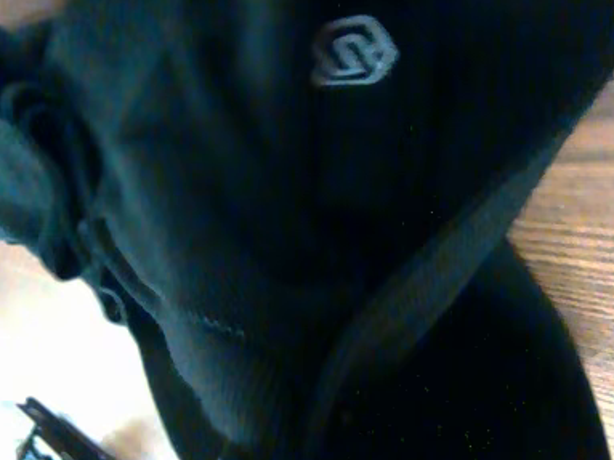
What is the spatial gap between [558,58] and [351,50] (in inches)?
1.91

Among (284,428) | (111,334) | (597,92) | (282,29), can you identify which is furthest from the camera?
(111,334)

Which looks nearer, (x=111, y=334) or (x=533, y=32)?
(x=533, y=32)

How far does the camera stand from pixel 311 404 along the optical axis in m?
0.084

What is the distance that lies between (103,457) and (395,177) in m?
0.529

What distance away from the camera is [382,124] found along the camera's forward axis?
13.6 centimetres

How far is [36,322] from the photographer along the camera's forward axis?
52.5 centimetres

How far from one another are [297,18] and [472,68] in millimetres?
46

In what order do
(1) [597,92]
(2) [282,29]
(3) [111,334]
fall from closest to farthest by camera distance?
(1) [597,92] < (2) [282,29] < (3) [111,334]

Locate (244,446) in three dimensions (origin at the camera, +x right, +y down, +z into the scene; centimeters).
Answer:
(-0.8, 2.9, 7.0)

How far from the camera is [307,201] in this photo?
14.1 centimetres

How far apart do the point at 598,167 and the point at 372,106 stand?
56mm

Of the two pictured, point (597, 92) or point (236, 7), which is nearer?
point (597, 92)

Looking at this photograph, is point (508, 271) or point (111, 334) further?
point (111, 334)

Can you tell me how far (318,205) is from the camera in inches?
5.55

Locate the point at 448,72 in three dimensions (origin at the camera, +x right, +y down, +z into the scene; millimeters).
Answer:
(35, -39, 129)

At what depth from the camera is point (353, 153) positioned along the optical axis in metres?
0.139

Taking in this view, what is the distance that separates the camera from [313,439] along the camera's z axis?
0.235 feet

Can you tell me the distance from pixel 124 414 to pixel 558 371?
386mm

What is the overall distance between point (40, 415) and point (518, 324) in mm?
660

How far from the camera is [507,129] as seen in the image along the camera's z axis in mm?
125

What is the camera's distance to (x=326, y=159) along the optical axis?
0.141 meters

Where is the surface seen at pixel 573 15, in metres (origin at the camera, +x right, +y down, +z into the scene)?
(0.057, -0.046, 0.112)
